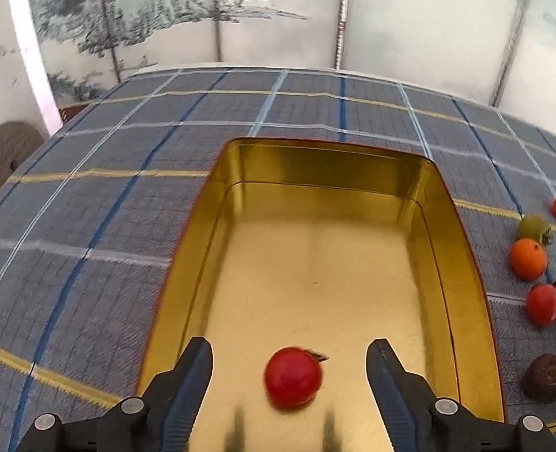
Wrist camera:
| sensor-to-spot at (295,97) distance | 43.4 cm |
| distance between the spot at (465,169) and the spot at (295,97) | 25.3 cm |
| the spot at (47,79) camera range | 118.1 cm |
